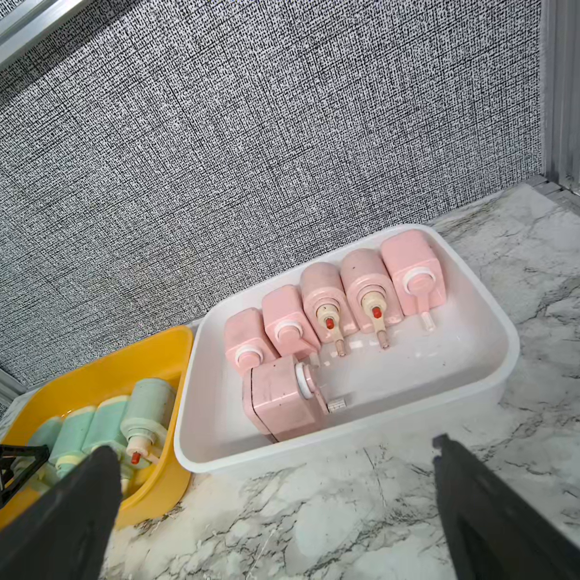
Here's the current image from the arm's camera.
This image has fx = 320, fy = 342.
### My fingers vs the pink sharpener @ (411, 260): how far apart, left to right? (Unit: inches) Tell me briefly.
Best guess: 6.1 inches right.

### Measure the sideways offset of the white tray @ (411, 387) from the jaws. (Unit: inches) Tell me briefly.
My estimate is 5.8 inches right.

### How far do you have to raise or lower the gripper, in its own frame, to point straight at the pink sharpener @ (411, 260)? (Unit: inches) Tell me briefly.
Go 2.3 inches down.

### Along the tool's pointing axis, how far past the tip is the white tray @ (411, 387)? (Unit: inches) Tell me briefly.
I'd say 8.2 inches.

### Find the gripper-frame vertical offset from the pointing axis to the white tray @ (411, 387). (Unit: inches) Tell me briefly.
The gripper should go 6.6 inches down.

